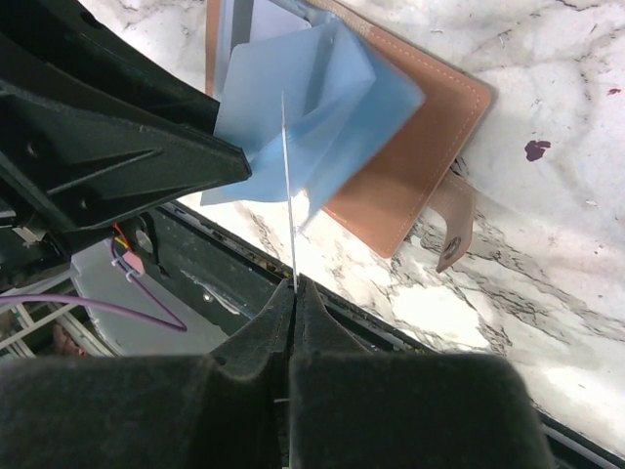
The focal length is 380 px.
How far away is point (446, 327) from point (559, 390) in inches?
2.48

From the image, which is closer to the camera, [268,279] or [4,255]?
[268,279]

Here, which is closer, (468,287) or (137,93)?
(137,93)

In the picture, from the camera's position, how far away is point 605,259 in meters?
0.154

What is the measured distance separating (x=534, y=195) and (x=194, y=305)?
1.245 ft

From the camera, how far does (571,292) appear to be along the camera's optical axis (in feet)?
0.556

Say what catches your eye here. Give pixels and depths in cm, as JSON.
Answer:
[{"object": "black rail", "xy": [245, 265], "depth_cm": 34.2}]

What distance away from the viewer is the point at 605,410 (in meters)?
0.187

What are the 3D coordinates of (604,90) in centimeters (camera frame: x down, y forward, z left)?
(-5.0, 12.9, -9.8)

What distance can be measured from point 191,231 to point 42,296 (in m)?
0.168

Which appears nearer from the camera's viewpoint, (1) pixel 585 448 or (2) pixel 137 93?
(2) pixel 137 93

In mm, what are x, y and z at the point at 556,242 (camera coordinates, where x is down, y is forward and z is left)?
(2, 163, -104)

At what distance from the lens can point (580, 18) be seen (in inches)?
4.88

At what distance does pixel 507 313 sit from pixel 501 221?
5.3 cm

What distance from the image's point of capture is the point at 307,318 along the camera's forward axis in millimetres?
101

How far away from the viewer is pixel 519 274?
7.13 inches

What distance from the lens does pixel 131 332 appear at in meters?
0.722

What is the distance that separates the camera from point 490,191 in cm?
17.0
